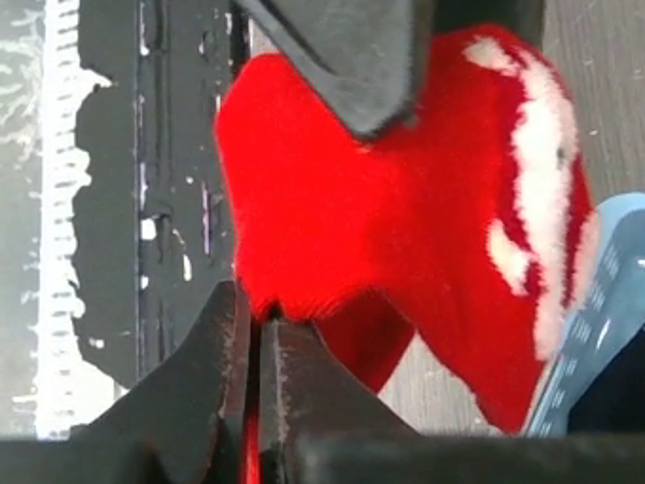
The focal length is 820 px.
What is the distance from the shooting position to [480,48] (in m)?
0.15

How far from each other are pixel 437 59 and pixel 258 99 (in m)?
0.04

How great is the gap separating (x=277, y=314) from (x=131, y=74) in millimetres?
377

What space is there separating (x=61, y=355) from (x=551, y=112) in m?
0.37

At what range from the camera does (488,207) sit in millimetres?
153

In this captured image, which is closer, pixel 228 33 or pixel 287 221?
pixel 287 221

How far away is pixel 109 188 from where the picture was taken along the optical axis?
18.40 inches

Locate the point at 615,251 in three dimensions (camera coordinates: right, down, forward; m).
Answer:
(0.113, 0.003, 0.327)

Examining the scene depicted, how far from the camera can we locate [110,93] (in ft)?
1.57

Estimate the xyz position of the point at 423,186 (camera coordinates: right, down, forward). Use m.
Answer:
(0.018, -0.010, 0.148)

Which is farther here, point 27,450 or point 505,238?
point 505,238

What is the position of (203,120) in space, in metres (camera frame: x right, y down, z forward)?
(-0.067, -0.069, 0.458)

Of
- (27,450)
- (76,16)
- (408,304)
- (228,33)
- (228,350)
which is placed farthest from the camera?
(76,16)

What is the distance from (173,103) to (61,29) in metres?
0.10

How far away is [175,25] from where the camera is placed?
47.3 cm

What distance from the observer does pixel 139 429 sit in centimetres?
8.2

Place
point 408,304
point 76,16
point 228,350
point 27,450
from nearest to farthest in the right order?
1. point 27,450
2. point 228,350
3. point 408,304
4. point 76,16

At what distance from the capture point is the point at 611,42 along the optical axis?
39.5cm

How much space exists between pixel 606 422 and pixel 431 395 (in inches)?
3.09

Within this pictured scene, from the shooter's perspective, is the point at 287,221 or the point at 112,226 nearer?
the point at 287,221

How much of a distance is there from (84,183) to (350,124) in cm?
36.9

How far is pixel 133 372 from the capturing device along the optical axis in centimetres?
44.4

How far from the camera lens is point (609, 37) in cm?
39.6
